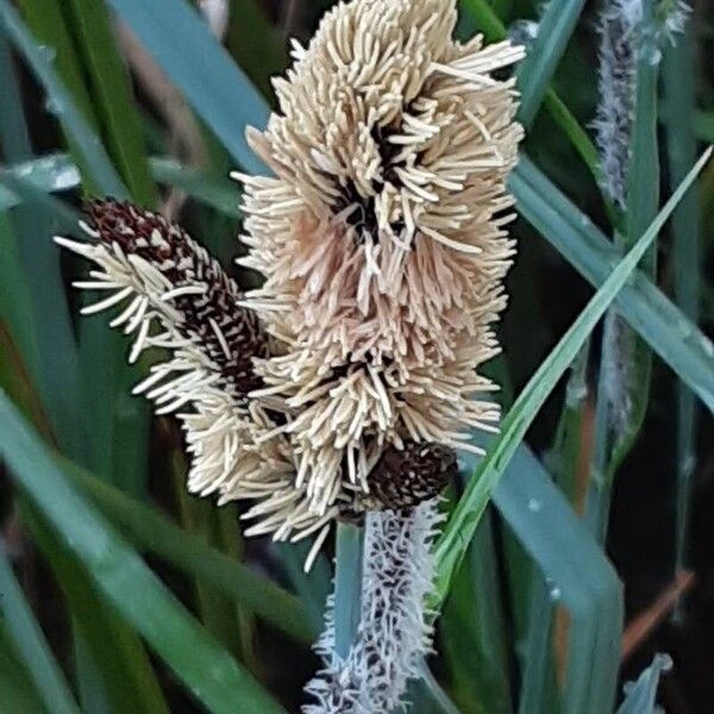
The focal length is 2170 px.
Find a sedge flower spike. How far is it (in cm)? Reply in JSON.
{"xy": [190, 334], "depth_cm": 14.1}
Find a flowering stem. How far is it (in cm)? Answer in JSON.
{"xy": [346, 587], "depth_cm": 15.0}
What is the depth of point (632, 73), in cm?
19.7
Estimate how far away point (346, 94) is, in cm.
13.0
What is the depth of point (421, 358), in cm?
13.7
